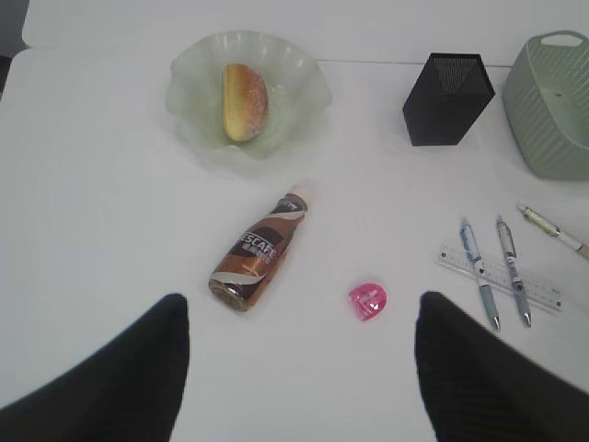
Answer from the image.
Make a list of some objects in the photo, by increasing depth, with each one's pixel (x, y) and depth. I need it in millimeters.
1. brown coffee bottle: [245, 273]; 476 mm
2. pink round object: [367, 300]; 522 mm
3. clear ruler: [451, 256]; 581 mm
4. pen: [467, 234]; 596 mm
5. pen: [505, 236]; 602 mm
6. black box: [450, 92]; 615 mm
7. pen: [530, 215]; 622 mm
8. translucent green bowl: [299, 91]; 651 mm
9. green plastic basket: [546, 91]; 754 mm

